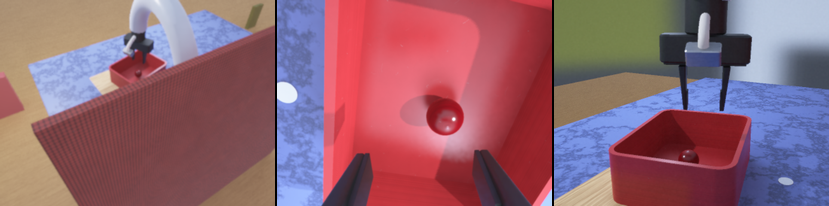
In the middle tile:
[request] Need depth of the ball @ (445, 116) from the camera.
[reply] ~0.207 m.
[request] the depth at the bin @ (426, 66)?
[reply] ~0.223 m.
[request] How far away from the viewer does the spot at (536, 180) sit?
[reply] ~0.201 m.
